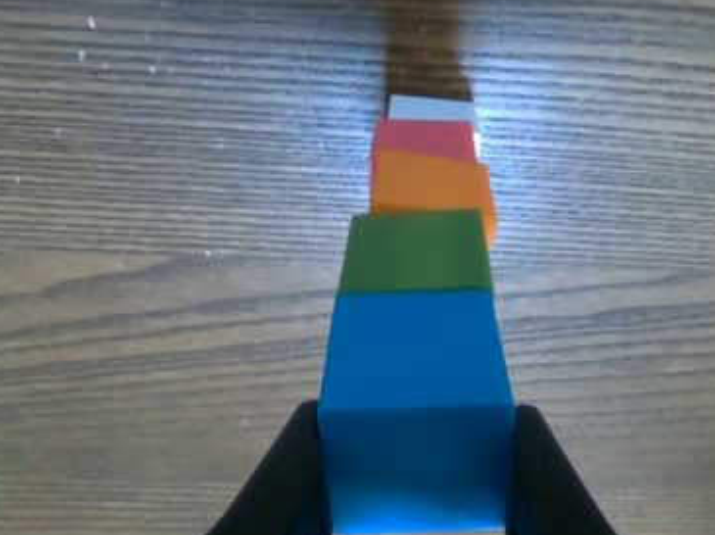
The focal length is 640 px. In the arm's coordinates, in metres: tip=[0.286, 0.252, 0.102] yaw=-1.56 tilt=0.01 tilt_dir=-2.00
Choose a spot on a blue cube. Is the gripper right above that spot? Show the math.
Blue cube: at (418, 387)
Spot straight below the gripper: (426, 430)
Offset right in the image ≈ -0.001 m
Offset up in the image ≈ 0.016 m
Image right, in the arm's axes = (cos(yaw), sin(yaw)) = (cos(-1.56), sin(-1.56)) = (0.011, -1.000)
Image up, in the arm's axes = (-sin(yaw), cos(yaw)) = (1.000, 0.011)
Move = offset right · image right + offset up · image up = -0.001 · (0.011, -1.000) + 0.016 · (1.000, 0.011) = (0.016, 0.001) m
New position = tip + move = (0.286, 0.252) + (0.016, 0.001) = (0.302, 0.253) m
Length of the move = √(0.016² + 0.001²) = 0.016 m
Lined up (within 0.02 m)? 0.016 < 0.02, so yes
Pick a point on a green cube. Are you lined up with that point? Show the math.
Green cube: at (418, 251)
Spot straight below the gripper: (426, 430)
Offset right in the image ≈ -0.002 m
Offset up in the image ≈ 0.019 m
Image right, in the arm's axes = (cos(yaw), sin(yaw)) = (cos(-1.56), sin(-1.56)) = (0.011, -1.000)
Image up, in the arm's axes = (-sin(yaw), cos(yaw)) = (1.000, 0.011)
Move = offset right · image right + offset up · image up = -0.002 · (0.011, -1.000) + 0.019 · (1.000, 0.011) = (0.019, 0.002) m
New position = tip + move = (0.286, 0.252) + (0.019, 0.002) = (0.305, 0.254) m
Length of the move = √(0.019² + 0.002²) = 0.019 m
Lined up (within 0.02 m)? 0.019 < 0.02, so yes
